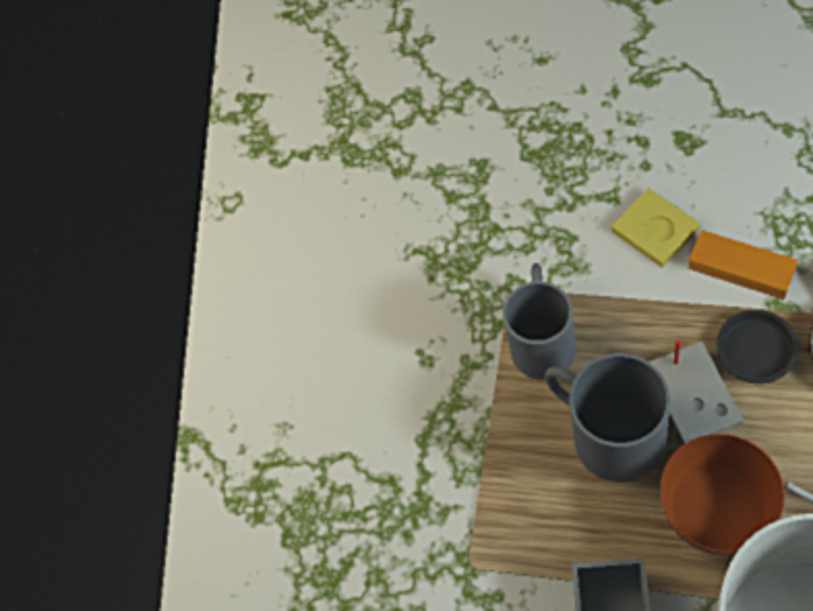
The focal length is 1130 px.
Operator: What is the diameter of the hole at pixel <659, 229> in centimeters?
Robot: Approximately 3.1 centimetres.
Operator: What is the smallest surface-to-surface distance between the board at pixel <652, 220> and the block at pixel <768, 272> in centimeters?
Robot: Approximately 0.8 centimetres.
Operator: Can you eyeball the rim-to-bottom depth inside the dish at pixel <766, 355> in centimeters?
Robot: Approximately 1.0 centimetres.
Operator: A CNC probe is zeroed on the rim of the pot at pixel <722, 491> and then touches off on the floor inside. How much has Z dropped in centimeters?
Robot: Approximately 5.1 centimetres.
